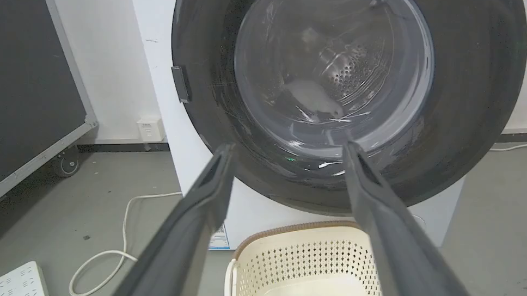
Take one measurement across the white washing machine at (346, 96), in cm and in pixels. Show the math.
Physical size ≈ 56.6 cm
Edge pixels: (157, 96), (516, 96)
Apparent size = 516 - 157 = 359 px
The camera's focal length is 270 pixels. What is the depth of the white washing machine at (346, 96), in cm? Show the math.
Depth = focal length · physical size / apparent size = 270 · 56.6 / 359 = 42.6 cm
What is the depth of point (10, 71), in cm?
76.0
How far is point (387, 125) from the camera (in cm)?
49.4
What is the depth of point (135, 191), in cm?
94.6
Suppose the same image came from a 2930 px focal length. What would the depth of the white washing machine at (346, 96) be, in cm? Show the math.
Depth = focal length · physical size / apparent size = 2930 · 56.6 / 359 = 461.9 cm
